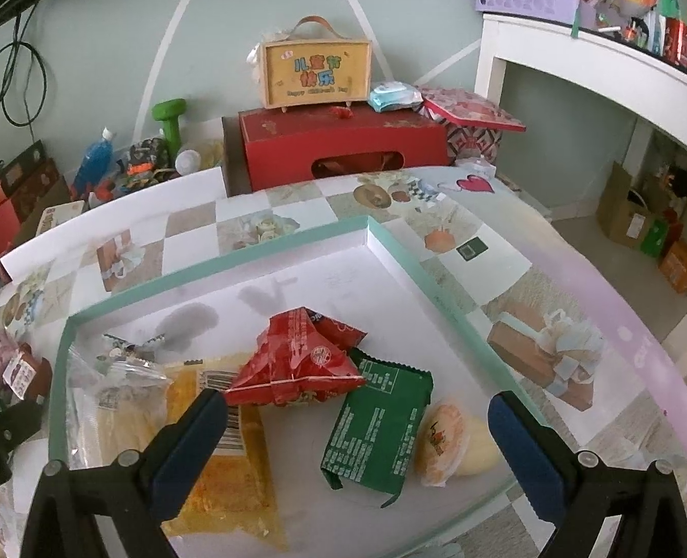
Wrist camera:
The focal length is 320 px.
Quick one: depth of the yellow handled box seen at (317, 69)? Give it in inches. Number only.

18.8

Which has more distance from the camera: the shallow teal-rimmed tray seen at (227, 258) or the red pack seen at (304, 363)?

shallow teal-rimmed tray

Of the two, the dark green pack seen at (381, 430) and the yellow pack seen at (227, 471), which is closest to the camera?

yellow pack

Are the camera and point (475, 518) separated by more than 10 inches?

no

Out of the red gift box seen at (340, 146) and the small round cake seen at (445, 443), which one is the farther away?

red gift box

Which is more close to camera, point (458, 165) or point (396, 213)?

point (396, 213)

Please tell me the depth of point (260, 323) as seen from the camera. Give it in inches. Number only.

8.8

